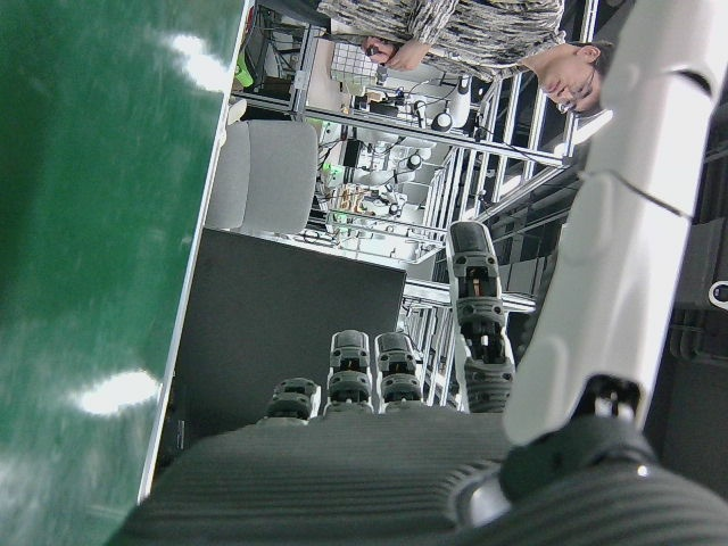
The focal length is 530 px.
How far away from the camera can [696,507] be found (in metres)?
0.13

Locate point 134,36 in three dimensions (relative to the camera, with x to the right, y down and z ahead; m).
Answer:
(-0.069, -0.072, 0.158)

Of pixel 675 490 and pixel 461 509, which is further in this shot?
pixel 675 490

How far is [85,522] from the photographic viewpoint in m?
0.19

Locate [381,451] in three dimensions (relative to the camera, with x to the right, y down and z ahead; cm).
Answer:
(0.4, 4.7, 14.2)

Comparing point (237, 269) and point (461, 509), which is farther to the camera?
point (237, 269)

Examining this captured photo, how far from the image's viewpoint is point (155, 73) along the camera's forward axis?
0.18m

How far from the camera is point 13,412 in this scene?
0.434 feet

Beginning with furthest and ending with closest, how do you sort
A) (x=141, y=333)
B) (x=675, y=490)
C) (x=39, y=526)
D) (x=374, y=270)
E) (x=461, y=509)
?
1. (x=374, y=270)
2. (x=141, y=333)
3. (x=39, y=526)
4. (x=675, y=490)
5. (x=461, y=509)

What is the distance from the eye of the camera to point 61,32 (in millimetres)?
124

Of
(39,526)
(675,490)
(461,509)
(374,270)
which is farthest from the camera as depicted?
(374,270)

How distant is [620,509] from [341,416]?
7.9cm

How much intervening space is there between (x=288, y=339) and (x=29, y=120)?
1.538ft

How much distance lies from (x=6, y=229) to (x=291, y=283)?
1.452ft

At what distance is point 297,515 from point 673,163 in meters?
0.12

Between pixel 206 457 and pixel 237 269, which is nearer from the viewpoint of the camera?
pixel 206 457

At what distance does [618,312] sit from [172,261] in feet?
0.60

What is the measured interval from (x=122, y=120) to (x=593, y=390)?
0.15m

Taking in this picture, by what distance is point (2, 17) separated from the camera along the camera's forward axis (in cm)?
10.8

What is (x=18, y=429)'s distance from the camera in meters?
0.14

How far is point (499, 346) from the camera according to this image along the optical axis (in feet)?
0.73

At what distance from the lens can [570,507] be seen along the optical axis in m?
0.12

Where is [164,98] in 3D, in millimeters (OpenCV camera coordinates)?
(-73, -64, 190)
